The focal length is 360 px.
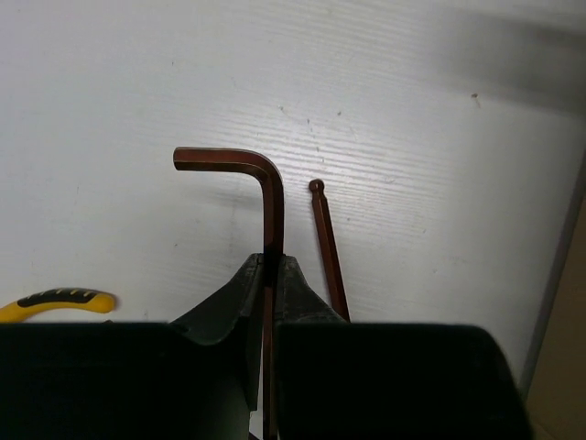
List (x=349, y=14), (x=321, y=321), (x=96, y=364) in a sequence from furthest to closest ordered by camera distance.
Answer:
(x=349, y=14), (x=321, y=321), (x=96, y=364)

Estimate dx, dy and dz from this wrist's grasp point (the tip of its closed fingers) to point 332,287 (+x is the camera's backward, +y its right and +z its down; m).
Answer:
(-0.082, 0.035, 0.024)

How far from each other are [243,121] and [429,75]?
0.405 feet

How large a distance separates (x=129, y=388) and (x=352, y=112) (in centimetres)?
22.5

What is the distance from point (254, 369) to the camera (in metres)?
0.10

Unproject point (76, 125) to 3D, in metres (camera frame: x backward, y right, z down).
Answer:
(-0.234, -0.138, -0.065)

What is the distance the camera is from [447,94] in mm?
229

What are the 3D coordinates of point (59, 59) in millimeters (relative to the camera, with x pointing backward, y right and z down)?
(-232, -148, -107)

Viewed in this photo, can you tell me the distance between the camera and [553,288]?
0.23 m

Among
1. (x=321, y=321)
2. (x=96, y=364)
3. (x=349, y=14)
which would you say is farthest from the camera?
(x=349, y=14)

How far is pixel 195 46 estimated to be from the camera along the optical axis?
0.23m

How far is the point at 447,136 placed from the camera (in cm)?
23.0

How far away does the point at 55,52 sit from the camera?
0.23 metres

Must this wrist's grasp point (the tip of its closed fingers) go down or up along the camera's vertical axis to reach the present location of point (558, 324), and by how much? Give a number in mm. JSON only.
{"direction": "down", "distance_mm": 45}

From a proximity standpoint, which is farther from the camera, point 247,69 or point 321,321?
point 247,69

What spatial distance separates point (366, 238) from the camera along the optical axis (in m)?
0.23

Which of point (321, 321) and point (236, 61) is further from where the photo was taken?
point (236, 61)

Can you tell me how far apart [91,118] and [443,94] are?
0.23 metres

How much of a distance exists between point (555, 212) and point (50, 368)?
281 mm

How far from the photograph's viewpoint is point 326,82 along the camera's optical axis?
0.755 feet

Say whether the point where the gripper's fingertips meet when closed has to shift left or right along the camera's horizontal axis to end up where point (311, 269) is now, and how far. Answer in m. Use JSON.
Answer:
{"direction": "right", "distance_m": 0.022}

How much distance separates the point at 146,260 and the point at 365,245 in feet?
0.47

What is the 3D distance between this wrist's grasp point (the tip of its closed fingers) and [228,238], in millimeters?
92

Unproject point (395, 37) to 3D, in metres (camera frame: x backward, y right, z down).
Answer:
(-0.228, 0.070, -0.119)

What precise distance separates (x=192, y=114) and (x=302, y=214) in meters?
0.10

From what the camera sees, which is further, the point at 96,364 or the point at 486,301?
the point at 486,301

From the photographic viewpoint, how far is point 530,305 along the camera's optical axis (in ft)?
0.77
